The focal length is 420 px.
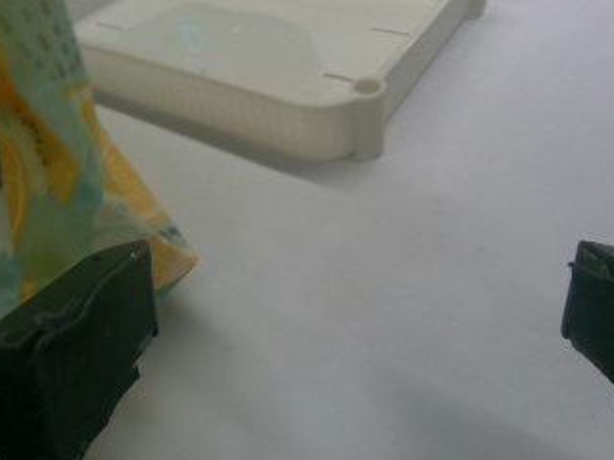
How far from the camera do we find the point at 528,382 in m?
0.14

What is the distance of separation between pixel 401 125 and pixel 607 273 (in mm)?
163

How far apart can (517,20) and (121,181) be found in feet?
0.95

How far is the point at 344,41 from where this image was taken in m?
0.29

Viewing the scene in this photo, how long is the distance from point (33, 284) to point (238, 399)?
7.9 centimetres

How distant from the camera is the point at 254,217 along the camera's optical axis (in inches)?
7.62

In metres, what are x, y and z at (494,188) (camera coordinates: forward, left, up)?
(0.189, -0.086, 0.019)

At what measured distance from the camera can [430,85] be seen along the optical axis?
24.4 centimetres

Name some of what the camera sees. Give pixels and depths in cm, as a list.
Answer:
- tray [300,115]: 19.3 cm

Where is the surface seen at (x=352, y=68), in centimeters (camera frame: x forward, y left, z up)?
(26.6, -2.9, 10.4)

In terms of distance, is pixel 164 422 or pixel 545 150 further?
pixel 545 150

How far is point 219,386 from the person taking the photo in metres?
0.15

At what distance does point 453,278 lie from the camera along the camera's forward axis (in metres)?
0.16

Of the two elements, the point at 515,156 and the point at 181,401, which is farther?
the point at 515,156

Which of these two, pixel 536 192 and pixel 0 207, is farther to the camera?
pixel 536 192

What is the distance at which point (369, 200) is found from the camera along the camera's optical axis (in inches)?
7.60

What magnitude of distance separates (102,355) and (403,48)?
7.55 inches

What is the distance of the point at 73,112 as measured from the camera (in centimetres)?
8.8
